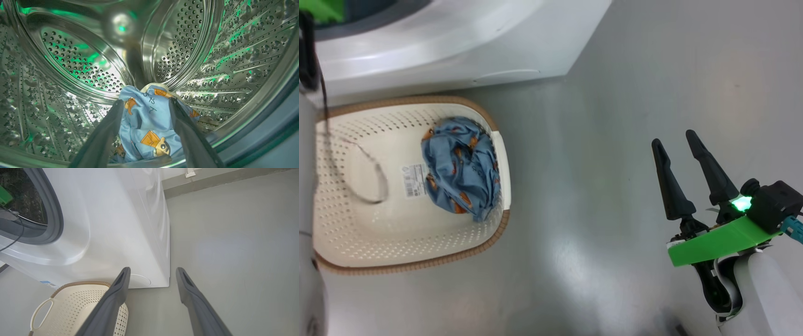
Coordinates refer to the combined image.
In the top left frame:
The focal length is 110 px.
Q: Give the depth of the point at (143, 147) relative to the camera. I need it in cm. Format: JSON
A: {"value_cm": 17.4}
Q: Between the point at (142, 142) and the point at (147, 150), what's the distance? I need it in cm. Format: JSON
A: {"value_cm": 1.3}
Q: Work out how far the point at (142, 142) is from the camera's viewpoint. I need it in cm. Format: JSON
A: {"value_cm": 17.4}
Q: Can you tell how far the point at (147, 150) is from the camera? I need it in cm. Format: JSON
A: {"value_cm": 17.3}
